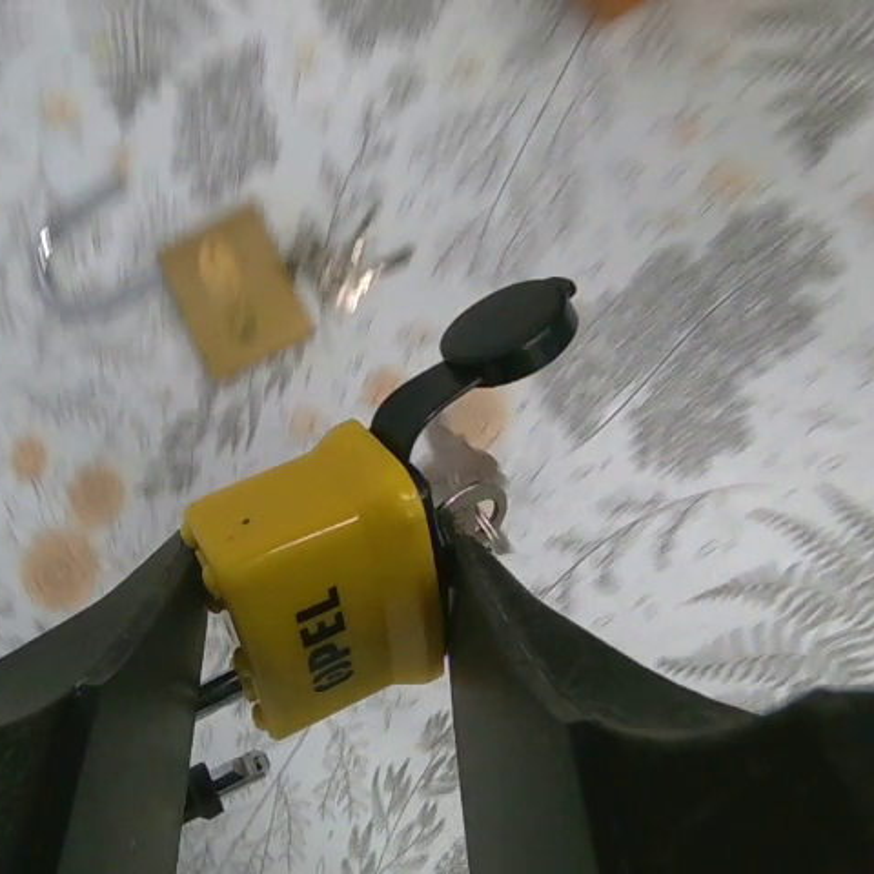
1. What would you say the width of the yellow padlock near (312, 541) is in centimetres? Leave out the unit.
3.5
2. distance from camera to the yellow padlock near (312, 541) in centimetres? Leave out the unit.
12.4
